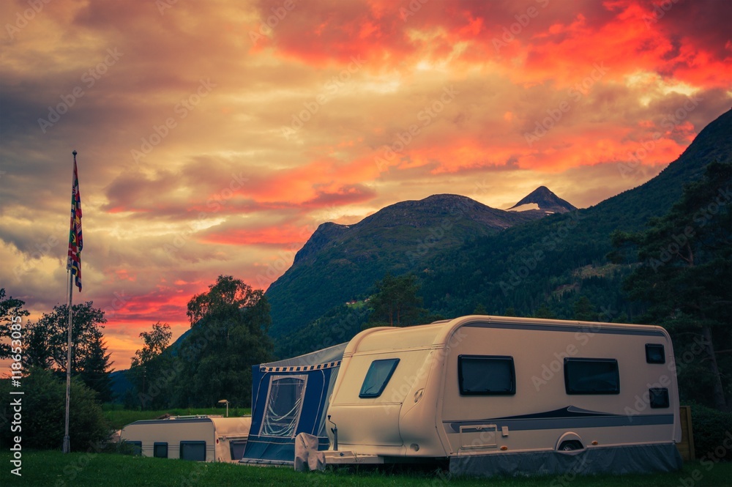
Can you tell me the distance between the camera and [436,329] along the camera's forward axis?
13.6m

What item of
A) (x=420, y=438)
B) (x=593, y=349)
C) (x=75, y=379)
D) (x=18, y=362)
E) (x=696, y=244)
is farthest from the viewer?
(x=696, y=244)

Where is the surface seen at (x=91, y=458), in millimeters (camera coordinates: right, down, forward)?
(-6459, 5071, 15648)

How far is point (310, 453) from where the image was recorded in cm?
1424

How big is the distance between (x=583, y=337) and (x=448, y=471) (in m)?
4.64

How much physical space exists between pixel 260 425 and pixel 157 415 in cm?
2420

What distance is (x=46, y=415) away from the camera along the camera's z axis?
19.8 meters

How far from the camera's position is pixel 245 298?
64438mm

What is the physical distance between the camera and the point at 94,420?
70.1 ft

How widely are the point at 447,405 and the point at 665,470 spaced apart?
6.03 m

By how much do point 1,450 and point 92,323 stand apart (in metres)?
63.0

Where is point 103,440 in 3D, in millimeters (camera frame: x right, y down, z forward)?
(-8619, 6467, 21812)

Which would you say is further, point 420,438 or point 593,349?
point 593,349

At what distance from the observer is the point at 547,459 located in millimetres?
13703

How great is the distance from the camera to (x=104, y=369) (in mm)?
71000

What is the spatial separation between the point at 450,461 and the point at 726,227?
3317 cm

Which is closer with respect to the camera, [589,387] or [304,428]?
[589,387]

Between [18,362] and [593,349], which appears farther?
[18,362]

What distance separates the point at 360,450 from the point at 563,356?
4.88 metres

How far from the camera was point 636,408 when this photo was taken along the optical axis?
1523 cm

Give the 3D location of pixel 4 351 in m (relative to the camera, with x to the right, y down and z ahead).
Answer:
(-33.37, 9.94, 61.34)

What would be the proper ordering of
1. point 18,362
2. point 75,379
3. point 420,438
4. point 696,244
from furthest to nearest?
1. point 696,244
2. point 75,379
3. point 18,362
4. point 420,438

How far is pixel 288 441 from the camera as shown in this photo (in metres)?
17.7
